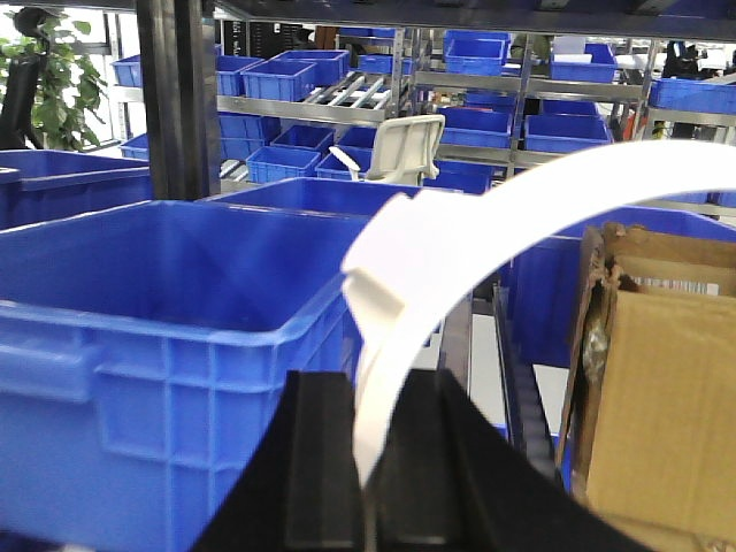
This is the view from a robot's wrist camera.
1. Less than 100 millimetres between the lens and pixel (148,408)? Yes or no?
no
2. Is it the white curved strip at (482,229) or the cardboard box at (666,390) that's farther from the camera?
The cardboard box is further away.
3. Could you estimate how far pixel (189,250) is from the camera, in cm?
It's about 74 centimetres away.
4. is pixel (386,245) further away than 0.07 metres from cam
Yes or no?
yes
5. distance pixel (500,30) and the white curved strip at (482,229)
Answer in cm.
Estimated: 93 centimetres.
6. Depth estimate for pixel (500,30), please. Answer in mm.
929 millimetres.
